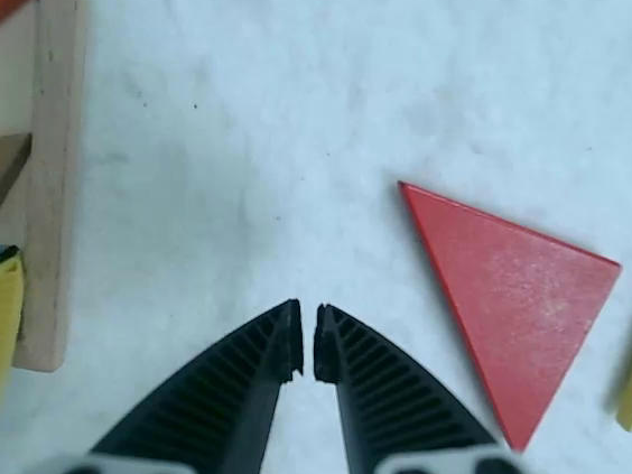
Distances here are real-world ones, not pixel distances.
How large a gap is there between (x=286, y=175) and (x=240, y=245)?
2.5cm

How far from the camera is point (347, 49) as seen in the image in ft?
0.449

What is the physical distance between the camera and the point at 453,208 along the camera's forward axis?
13.9 centimetres

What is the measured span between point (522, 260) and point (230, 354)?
0.281 feet

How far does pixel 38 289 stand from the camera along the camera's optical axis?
149 mm

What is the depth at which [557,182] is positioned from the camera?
14.4cm

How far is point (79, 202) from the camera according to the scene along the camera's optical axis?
148mm

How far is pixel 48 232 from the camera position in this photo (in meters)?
0.144

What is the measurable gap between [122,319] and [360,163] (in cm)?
8.7

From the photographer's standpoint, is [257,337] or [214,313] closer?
[257,337]

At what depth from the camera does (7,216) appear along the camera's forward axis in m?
0.148

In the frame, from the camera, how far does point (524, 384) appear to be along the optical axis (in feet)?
0.494

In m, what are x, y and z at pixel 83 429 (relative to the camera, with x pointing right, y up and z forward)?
(-0.075, -0.063, 0.165)

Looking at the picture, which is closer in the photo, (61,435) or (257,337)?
(257,337)

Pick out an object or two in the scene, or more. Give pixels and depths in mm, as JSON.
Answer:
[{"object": "red triangle", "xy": [504, 294], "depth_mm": 144}]

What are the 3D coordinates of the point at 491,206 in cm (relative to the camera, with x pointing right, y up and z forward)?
(5.1, 0.9, 14.6)

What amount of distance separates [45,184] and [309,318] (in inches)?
3.29
